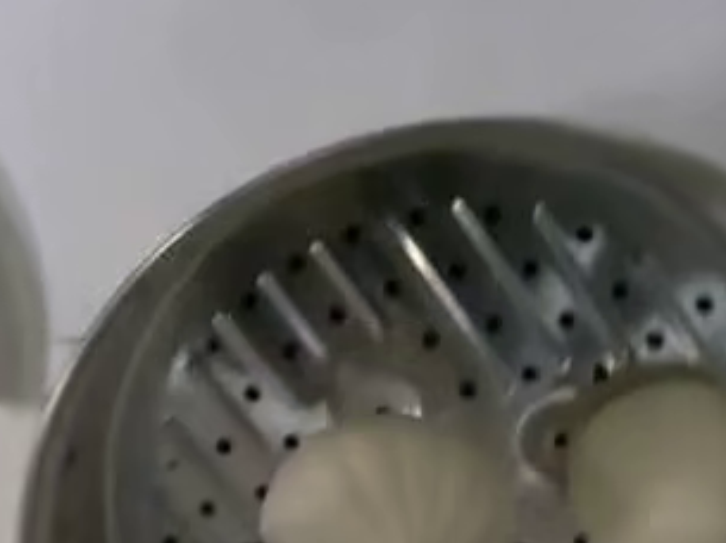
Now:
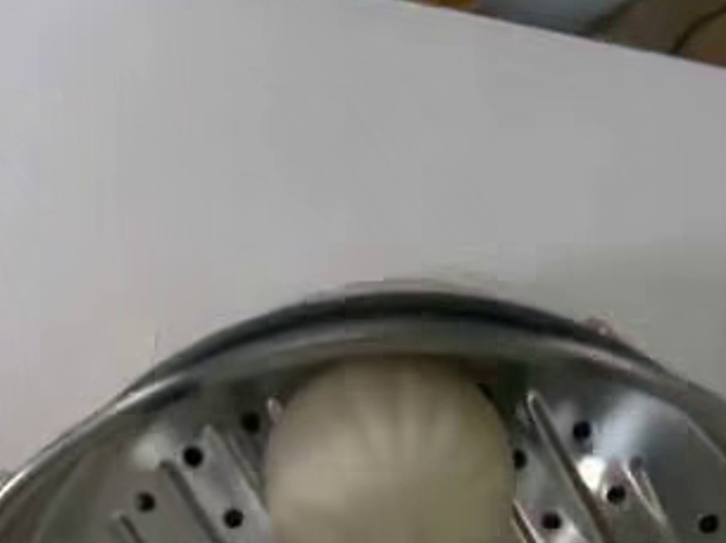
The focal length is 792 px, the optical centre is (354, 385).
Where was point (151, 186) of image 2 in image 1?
[166, 83]
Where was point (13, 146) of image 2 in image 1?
[33, 61]
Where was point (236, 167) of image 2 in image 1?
[243, 54]
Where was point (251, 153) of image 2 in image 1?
[255, 38]
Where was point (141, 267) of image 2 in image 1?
[168, 162]
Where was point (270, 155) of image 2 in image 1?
[273, 38]
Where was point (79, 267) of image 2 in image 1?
[111, 169]
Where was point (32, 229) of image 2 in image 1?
[62, 139]
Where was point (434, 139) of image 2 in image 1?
[425, 1]
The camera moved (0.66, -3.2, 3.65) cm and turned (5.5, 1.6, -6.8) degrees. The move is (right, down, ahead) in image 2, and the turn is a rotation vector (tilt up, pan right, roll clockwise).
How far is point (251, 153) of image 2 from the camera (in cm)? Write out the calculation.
In image 1: (255, 38)
Lens distortion: small
With the camera's turn undone = (255, 38) rotated by (-5.5, -1.6, 6.8) degrees = (273, 114)
Shift in y = 114 - 153 = -39 px
Pixels from centre = 114 - 385 = -271 px
Depth = (focal length * move down - pixels from centre * move ahead) / shift = (792 * (-3.2) - (-271) * 3.65) / (-39) = (-2534.4 - (-989.15)) / (-39) = -1545.25 / (-39) = 39.6 cm
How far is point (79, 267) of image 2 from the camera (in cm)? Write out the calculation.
In image 1: (111, 169)
Lens distortion: small
With the camera's turn undone = (111, 169) rotated by (-5.5, -1.6, 6.8) degrees = (115, 219)
Shift in y = 219 - 267 = -48 px
Pixels from centre = 219 - 385 = -166 px
Depth = (focal length * move down - pixels from centre * move ahead) / shift = (792 * (-3.2) - (-166) * 3.65) / (-48) = (-2534.4 - (-605.9)) / (-48) = -1928.5 / (-48) = 40.2 cm
